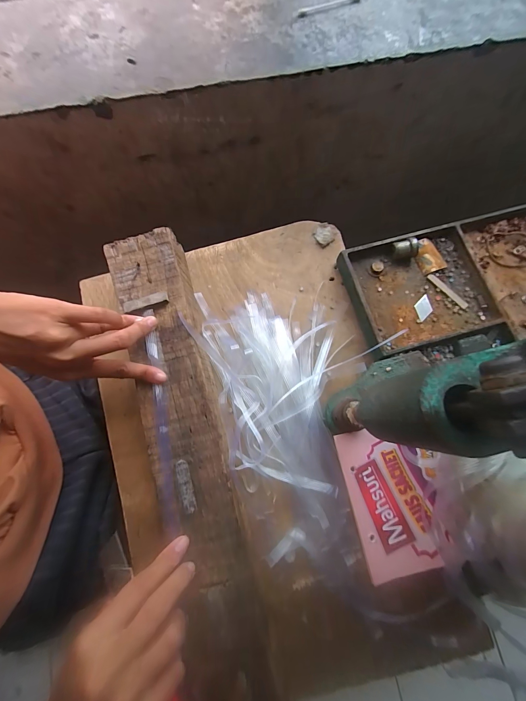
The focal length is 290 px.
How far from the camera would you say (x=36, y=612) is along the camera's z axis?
304 mm

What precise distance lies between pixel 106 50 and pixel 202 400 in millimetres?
368

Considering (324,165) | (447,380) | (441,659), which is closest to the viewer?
(447,380)

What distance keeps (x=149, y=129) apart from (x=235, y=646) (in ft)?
1.63

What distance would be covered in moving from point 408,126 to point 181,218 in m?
0.34

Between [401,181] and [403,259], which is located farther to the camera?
[401,181]

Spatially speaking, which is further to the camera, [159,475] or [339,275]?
[339,275]

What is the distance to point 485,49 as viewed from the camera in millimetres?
307

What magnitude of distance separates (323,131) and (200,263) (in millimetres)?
228

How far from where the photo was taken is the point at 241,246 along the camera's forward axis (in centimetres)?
35.0

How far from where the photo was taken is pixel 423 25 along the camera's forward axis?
30.6cm

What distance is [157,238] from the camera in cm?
29.6

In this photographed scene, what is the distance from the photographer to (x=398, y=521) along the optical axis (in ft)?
0.83

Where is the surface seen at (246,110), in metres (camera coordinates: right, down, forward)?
(-0.018, -0.268, 0.319)

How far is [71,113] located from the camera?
28.3cm

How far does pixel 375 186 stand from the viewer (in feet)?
1.55

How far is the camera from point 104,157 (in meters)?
0.33

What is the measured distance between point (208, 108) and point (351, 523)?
17.65 inches

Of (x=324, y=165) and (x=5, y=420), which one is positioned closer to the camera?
(x=5, y=420)

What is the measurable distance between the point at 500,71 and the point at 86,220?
55.0 centimetres

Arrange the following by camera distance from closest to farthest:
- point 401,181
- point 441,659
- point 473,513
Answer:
point 473,513
point 441,659
point 401,181

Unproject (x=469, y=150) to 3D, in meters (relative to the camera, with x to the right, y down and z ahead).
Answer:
(0.313, -0.303, 0.434)

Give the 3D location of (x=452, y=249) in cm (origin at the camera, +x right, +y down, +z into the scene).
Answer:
(22.0, -11.7, 33.2)
